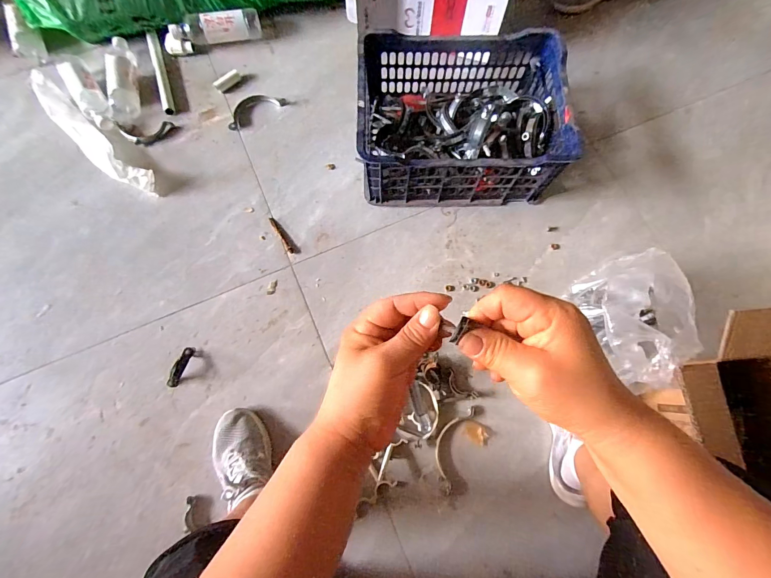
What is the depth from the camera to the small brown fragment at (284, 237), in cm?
80.1
